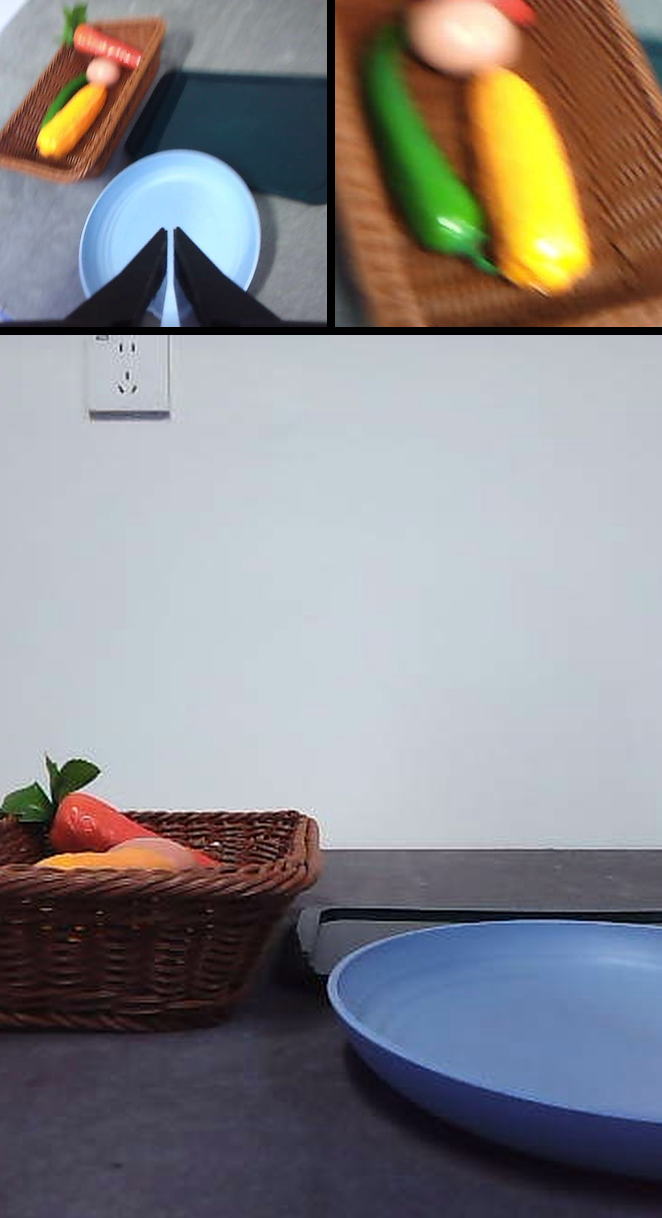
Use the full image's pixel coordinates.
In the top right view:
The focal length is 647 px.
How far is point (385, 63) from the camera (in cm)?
33.6
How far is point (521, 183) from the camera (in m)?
0.316
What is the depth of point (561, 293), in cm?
35.1
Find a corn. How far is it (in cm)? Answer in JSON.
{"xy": [528, 177], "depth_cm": 31.8}
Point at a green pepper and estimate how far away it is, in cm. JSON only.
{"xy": [418, 160], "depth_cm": 31.1}
